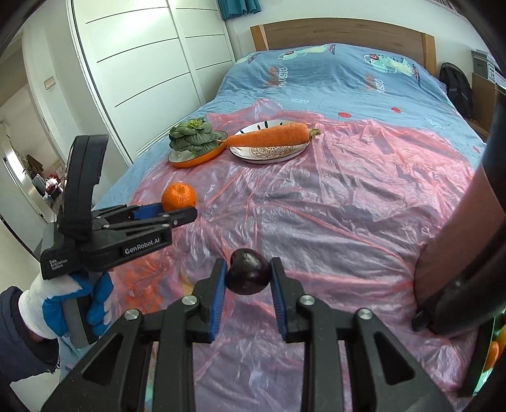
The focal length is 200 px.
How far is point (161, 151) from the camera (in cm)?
56.5
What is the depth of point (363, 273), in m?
0.18
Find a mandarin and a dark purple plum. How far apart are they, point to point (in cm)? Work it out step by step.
Mandarin: at (178, 196), depth ≈ 22.1 cm
Dark purple plum: at (249, 275), depth ≈ 11.0 cm
Gap across the image ≈ 10.1 cm
Depth gap = 22.1 - 11.0 = 11.1 cm
Total distance = √(gap across the image² + depth gap²) = √(10.1² + 11.1²) = 15.0 cm
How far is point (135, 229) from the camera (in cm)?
14.2
